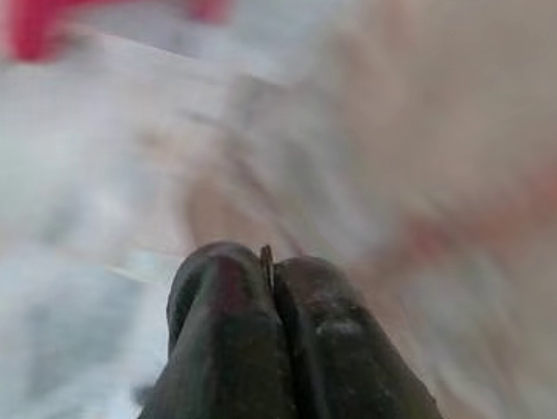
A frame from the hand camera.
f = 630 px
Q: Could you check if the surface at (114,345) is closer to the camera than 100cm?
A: Yes
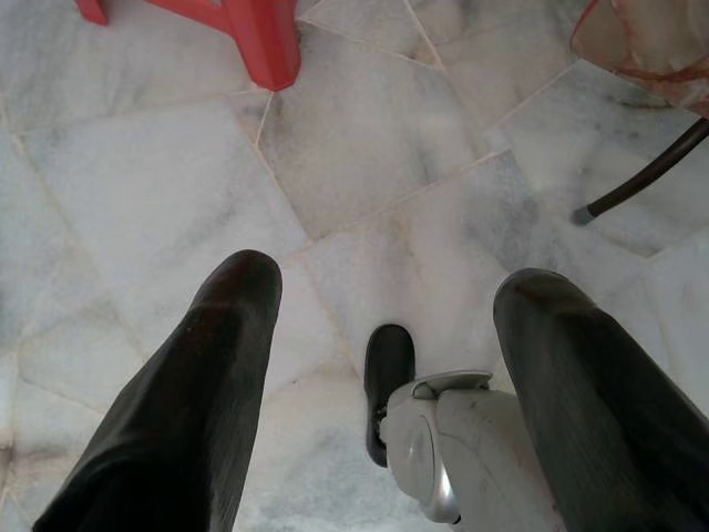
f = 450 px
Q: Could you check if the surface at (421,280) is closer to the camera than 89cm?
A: Yes
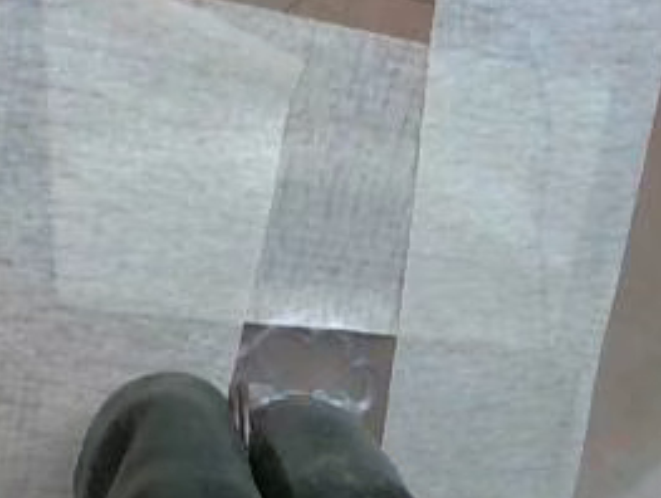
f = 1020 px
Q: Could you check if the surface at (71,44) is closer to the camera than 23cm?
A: Yes
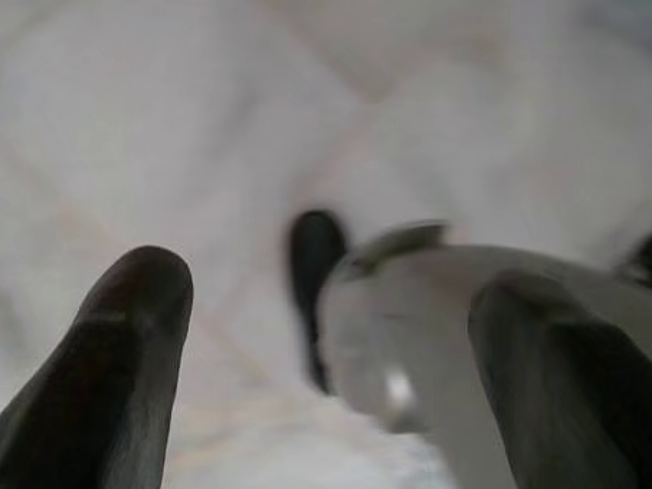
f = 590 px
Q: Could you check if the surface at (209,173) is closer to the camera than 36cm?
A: No
